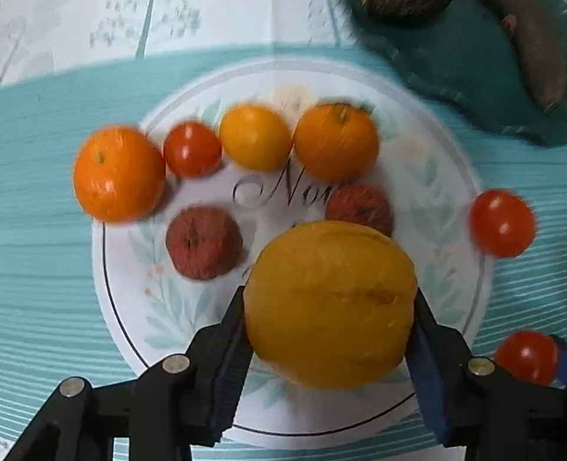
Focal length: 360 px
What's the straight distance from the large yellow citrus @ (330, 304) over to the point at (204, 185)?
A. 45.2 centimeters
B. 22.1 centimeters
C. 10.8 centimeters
C
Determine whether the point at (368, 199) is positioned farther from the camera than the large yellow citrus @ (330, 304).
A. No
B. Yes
B
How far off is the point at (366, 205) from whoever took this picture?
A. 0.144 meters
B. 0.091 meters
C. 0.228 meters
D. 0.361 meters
A
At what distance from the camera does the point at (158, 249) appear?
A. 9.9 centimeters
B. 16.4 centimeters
B
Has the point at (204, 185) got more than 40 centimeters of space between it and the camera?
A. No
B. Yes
A
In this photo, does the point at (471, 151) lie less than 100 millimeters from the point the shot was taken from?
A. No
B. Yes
A
